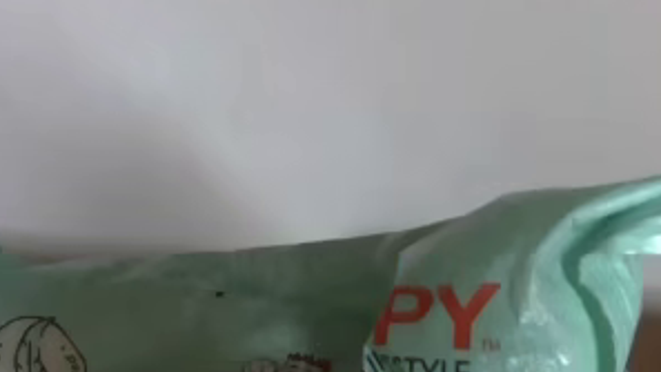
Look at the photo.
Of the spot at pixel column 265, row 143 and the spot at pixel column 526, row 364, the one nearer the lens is the spot at pixel column 526, row 364.
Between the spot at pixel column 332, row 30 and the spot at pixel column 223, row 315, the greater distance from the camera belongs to the spot at pixel column 332, row 30.
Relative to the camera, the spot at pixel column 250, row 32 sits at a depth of 41.9 centimetres.
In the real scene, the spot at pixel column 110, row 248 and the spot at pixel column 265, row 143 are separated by 14.8 centimetres, point to point.
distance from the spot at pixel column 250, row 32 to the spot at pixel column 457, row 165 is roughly 17.1 centimetres
